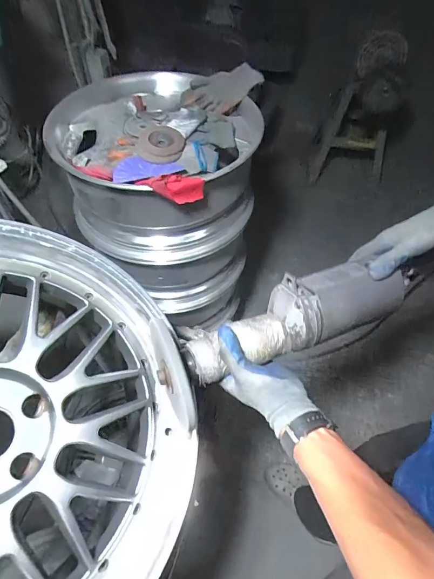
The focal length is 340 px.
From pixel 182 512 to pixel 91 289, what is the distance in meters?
0.333

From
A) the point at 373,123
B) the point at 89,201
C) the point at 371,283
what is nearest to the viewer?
the point at 371,283

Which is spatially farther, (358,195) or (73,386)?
(358,195)

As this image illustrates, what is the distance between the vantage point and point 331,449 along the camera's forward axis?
36.5 centimetres

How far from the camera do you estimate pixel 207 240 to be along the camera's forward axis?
840 mm

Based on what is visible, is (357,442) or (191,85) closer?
(191,85)

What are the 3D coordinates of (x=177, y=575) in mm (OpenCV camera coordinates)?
(-112, 820, 976)

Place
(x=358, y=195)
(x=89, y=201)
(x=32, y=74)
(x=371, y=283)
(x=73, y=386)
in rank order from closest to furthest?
(x=73, y=386) < (x=371, y=283) < (x=89, y=201) < (x=32, y=74) < (x=358, y=195)

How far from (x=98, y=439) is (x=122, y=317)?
17.7 centimetres

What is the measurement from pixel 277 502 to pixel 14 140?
128.7 cm

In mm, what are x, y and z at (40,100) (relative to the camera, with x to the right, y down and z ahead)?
(-547, -586, 1056)

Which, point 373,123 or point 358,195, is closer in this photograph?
point 373,123

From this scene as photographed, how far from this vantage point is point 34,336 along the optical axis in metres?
0.438

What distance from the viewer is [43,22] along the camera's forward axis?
0.900 meters

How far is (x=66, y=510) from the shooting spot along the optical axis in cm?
39.2

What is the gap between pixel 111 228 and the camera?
79.9cm

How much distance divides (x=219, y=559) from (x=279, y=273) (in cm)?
114.0

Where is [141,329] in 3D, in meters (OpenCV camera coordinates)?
(-0.117, 0.063, 0.530)

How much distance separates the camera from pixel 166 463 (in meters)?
0.485

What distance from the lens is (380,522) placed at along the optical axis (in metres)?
0.291

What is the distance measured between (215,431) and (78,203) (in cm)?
85.4

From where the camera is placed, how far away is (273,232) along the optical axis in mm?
1684

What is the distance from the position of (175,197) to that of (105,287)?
0.254 m
